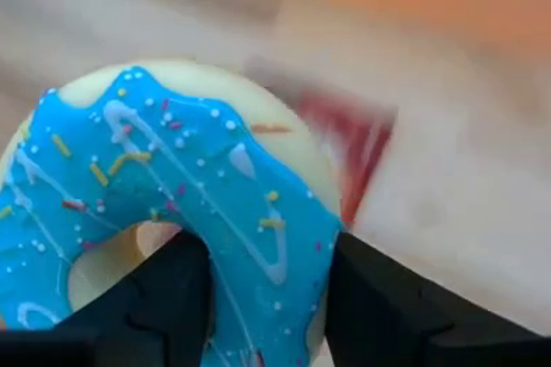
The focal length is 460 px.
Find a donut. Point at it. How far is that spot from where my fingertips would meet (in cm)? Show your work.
Where the fingertips would meet: at (263, 239), depth ≈ 10.9 cm
Donut: at (164, 143), depth ≈ 8.5 cm
Ahead = object depth - fingertip depth = 8.5 - 10.9 = -2.4 cm
Right of the fingertips ≈ -2.1 cm
Down from the fingertips ≈ -2.2 cm
Total distance = sqrt(ahead^2 + right^2 + down^2) = sqrt((-2.4)^2 + (-2.1)^2 + (-2.2)^2) = 3.9 cm
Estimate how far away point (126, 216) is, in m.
0.091
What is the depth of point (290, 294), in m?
0.086
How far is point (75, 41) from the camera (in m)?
0.370
